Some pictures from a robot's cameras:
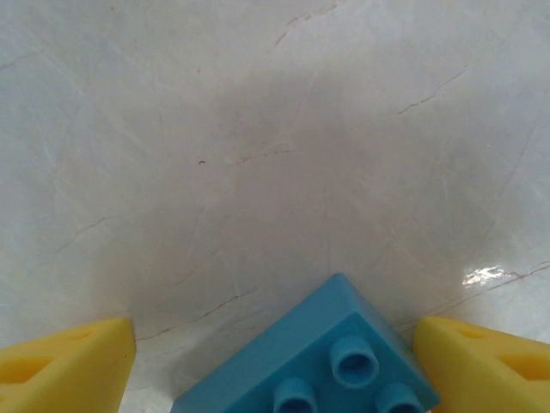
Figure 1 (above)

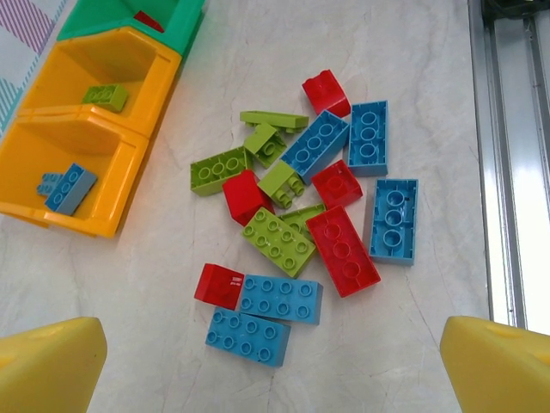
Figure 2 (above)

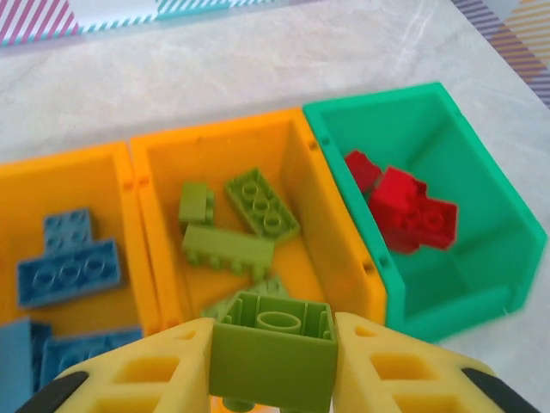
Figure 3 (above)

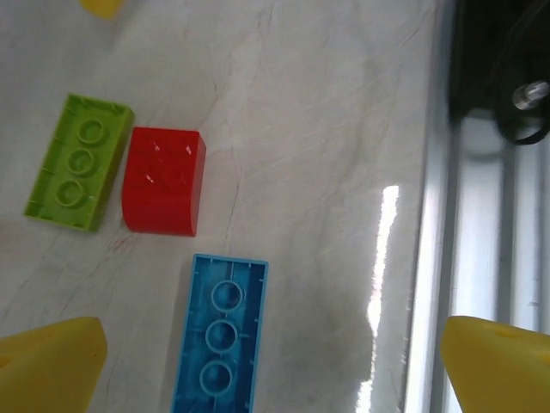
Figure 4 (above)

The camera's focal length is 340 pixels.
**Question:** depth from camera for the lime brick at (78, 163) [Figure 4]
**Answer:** As far as I can tell, the lime brick at (78, 163) is 164 millimetres from the camera.

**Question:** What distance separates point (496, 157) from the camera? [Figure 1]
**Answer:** From the lens, point (496, 157) is about 81 millimetres away.

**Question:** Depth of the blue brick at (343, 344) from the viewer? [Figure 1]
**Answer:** Seen from the camera, the blue brick at (343, 344) lies at a depth of 72 millimetres.

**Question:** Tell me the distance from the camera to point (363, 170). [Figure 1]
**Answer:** In camera coordinates, point (363, 170) has a depth of 82 millimetres.

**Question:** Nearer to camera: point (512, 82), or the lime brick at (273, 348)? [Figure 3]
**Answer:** Between point (512, 82) and the lime brick at (273, 348), the lens is nearest to the lime brick at (273, 348).

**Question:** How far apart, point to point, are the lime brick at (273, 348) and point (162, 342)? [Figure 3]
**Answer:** Straight-line distance, the lime brick at (273, 348) to point (162, 342): 25 millimetres.

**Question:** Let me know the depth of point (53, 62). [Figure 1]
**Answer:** Looking through the camera, point (53, 62) is about 78 millimetres away.

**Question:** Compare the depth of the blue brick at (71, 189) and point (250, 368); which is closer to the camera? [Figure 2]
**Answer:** Between the blue brick at (71, 189) and point (250, 368), the one that comes first in depth is point (250, 368).

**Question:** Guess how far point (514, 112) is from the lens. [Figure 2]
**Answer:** The distance from the camera to point (514, 112) is 273 millimetres.

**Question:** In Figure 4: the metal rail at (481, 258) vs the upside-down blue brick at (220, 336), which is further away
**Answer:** Of the metal rail at (481, 258) and the upside-down blue brick at (220, 336), the more remote from the camera is the metal rail.

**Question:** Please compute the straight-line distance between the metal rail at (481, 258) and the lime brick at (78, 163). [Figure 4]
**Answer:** The actual distance between the metal rail at (481, 258) and the lime brick at (78, 163) is close to 203 millimetres.

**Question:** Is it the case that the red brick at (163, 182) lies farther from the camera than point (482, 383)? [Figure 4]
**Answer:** yes

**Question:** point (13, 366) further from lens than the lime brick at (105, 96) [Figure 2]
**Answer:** no

